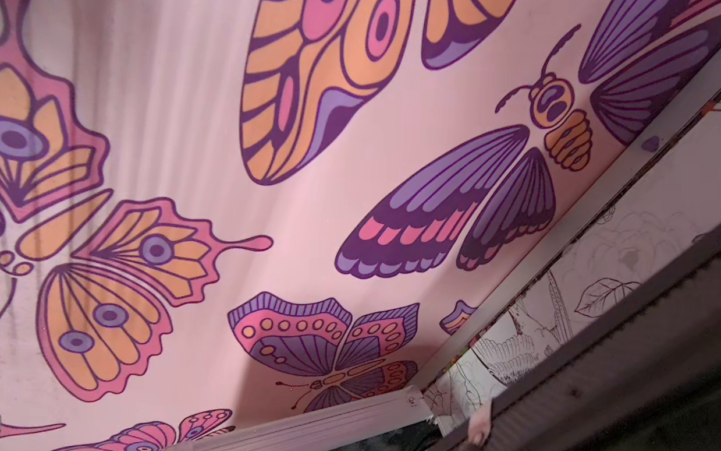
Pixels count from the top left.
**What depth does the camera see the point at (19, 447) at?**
~398 mm

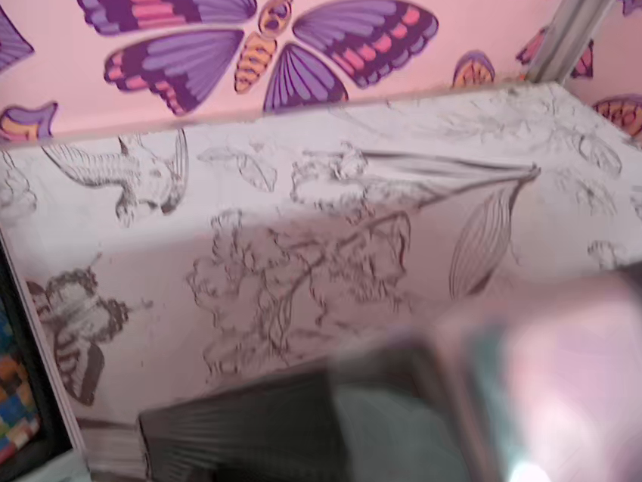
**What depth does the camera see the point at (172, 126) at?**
~413 mm

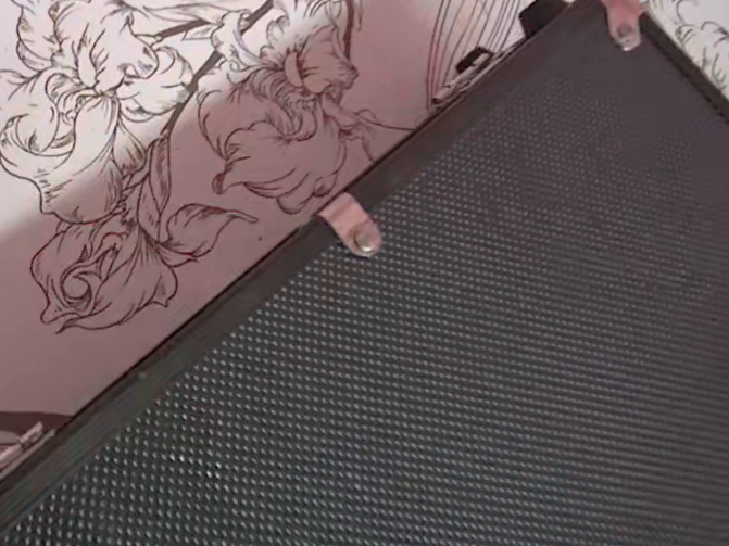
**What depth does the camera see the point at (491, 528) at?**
~202 mm

